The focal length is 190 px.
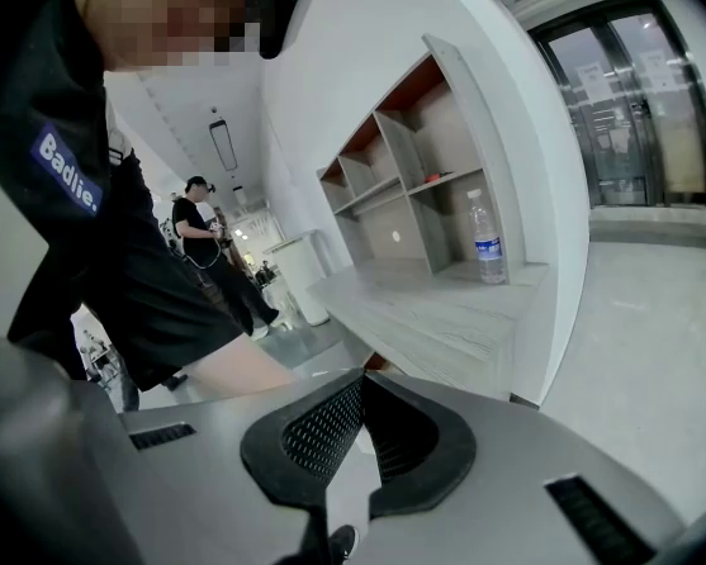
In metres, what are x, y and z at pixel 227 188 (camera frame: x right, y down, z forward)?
(-2.757, -2.011, 3.512)

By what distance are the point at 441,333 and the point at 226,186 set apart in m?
4.732

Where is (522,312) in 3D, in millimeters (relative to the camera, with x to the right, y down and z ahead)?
(317, 60, 284)

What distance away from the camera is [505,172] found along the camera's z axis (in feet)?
1.045

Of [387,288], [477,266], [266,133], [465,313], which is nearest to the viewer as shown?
[465,313]

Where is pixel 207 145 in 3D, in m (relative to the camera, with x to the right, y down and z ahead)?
(-2.146, -1.944, 2.023)

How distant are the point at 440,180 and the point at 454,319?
327 mm

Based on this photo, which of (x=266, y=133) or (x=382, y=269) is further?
(x=266, y=133)

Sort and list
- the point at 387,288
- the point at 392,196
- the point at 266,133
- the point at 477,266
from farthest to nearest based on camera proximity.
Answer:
the point at 266,133 > the point at 392,196 > the point at 387,288 > the point at 477,266

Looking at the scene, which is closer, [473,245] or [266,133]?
[473,245]

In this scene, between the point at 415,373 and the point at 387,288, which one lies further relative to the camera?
the point at 387,288

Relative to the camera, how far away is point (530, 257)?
392 mm

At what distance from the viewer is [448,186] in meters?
0.514

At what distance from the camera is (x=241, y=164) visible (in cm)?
295.0

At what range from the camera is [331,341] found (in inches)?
53.16

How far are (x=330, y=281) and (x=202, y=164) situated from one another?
330.6 cm

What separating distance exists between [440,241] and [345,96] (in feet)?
2.675

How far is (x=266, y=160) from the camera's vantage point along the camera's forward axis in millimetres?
2578

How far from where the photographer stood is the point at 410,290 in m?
0.570

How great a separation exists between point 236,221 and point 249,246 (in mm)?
629

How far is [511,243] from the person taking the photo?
34.9cm

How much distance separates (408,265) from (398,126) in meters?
0.520

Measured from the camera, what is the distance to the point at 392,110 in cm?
45.5
